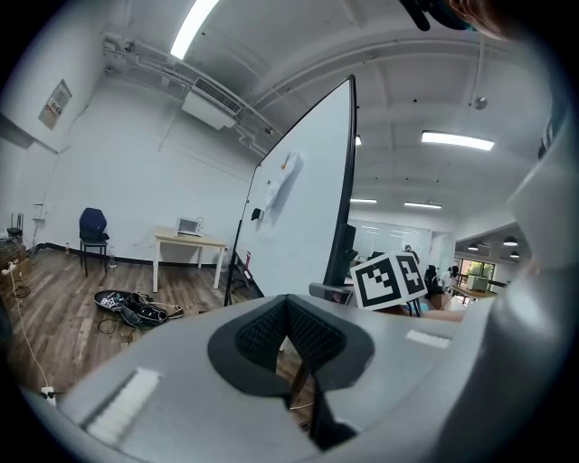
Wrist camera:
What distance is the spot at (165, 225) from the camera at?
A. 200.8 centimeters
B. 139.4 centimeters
A
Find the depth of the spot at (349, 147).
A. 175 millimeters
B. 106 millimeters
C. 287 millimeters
C
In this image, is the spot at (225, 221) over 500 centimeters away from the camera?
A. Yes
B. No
B
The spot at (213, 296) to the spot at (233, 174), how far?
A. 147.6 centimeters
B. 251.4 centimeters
B
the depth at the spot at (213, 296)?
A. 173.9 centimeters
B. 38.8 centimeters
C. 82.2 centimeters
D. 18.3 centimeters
A
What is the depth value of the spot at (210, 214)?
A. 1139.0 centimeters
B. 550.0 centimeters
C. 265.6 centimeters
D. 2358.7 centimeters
C
